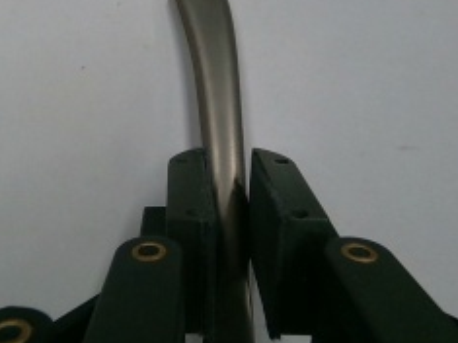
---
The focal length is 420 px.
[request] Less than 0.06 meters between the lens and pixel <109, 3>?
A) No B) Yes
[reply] A
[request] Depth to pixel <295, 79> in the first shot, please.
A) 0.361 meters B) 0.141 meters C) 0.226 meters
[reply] B
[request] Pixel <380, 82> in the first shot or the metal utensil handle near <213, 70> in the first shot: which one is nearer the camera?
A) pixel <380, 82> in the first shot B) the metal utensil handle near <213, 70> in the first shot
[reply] B
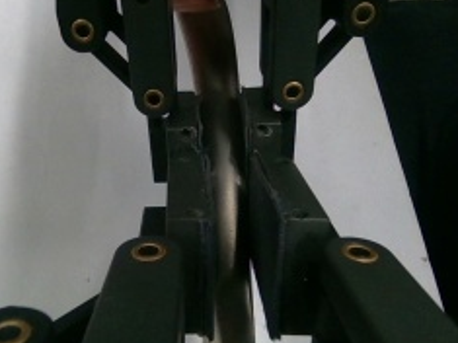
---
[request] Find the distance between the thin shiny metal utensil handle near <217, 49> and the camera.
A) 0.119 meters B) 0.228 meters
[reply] A
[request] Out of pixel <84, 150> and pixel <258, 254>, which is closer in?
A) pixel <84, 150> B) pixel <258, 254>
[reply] B
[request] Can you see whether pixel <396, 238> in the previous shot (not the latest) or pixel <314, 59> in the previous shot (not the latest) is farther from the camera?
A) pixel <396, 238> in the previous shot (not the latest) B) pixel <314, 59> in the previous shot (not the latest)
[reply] B
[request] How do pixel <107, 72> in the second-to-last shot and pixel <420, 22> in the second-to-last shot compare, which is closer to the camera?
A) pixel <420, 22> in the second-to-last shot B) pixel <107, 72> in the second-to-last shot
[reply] B
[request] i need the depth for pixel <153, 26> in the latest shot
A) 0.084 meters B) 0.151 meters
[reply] A
